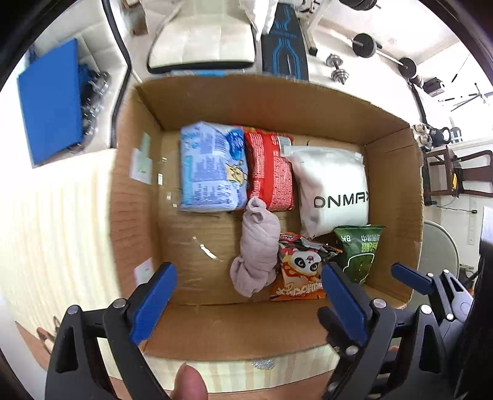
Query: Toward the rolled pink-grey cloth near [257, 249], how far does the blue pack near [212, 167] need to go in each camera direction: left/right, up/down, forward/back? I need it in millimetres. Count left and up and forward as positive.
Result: [-54, -99, 21]
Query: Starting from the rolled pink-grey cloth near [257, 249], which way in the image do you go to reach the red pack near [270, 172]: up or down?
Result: up
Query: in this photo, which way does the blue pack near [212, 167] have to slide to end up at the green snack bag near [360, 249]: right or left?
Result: right
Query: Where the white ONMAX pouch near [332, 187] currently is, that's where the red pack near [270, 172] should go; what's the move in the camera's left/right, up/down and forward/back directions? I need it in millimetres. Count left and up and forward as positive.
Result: [-81, -20, -9]
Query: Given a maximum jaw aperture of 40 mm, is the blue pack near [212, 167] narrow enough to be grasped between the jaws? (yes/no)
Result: no
